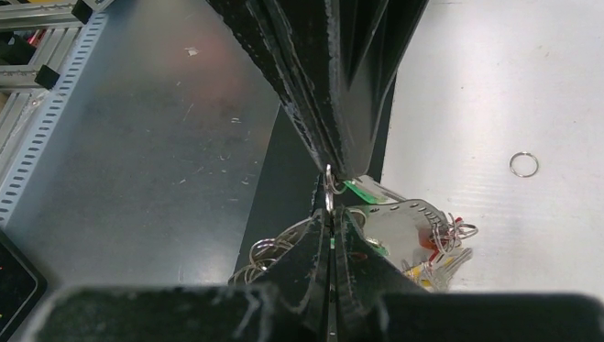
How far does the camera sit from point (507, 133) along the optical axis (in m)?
0.346

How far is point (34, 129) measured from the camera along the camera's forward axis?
582 millimetres

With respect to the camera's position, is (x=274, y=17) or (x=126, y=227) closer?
(x=274, y=17)

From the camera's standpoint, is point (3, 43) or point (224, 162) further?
point (3, 43)

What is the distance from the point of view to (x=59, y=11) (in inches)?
25.69

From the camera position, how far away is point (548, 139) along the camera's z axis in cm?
33.0

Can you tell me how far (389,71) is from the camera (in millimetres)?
128

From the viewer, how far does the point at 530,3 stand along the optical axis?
39.2 centimetres

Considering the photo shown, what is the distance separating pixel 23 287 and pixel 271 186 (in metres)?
0.296

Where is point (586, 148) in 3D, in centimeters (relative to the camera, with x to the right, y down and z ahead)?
(24.3, -1.9, 31.6)

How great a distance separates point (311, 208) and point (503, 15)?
0.285 meters

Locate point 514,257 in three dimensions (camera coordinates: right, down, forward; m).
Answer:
(0.172, 0.070, 0.304)

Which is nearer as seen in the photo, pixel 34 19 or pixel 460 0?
pixel 460 0

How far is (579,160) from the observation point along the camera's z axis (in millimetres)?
314

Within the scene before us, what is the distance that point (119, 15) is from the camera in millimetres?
623

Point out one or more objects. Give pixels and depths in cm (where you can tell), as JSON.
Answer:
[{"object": "green-capped key", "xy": [364, 189]}, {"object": "loose small split ring", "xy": [524, 164]}, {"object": "grey metal shelf", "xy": [131, 130], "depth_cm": 51.5}, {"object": "keyring", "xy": [330, 181]}]

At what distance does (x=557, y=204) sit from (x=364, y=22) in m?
0.291

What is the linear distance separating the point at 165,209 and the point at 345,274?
39.4 centimetres
